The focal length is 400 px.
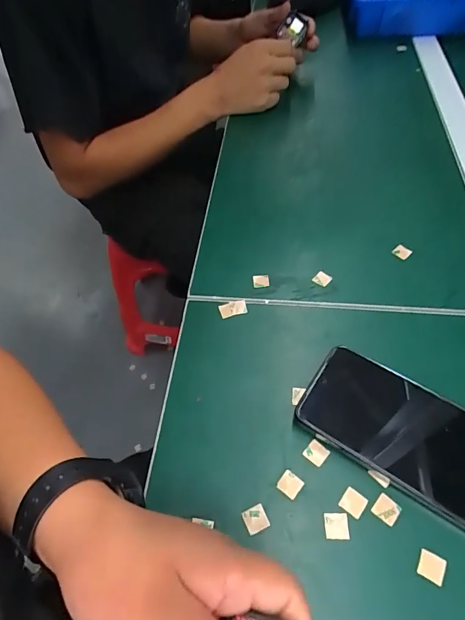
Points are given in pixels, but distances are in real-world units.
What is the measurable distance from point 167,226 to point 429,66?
0.483 meters

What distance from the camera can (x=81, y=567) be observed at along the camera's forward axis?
188 mm

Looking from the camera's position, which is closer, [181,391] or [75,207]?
[181,391]

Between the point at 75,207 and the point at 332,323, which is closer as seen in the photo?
the point at 332,323

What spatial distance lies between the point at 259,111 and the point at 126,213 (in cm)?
25.7

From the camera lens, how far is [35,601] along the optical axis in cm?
23.1

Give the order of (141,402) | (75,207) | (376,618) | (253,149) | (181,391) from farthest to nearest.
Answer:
(75,207)
(141,402)
(253,149)
(181,391)
(376,618)

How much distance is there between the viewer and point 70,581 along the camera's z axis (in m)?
0.191

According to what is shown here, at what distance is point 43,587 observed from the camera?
234mm

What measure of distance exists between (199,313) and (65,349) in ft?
3.080

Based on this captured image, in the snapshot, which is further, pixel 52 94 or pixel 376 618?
pixel 52 94

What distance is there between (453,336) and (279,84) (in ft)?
1.432

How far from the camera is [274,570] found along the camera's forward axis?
207mm

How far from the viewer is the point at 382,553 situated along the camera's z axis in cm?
25.7

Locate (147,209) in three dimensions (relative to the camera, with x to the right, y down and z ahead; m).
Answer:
(-0.132, -0.156, 0.616)

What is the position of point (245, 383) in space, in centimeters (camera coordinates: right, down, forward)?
(1.1, 6.1, 33.2)

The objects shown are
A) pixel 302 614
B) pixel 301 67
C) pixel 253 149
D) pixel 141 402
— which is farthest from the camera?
pixel 141 402

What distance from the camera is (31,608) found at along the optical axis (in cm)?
22.9

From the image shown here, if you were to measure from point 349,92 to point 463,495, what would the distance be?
0.596m

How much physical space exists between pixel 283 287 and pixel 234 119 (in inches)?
12.55

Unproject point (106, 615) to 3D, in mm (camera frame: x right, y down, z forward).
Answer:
(-57, 138, 179)

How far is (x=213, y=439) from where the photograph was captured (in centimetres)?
30.7

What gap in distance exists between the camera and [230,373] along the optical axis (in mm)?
338
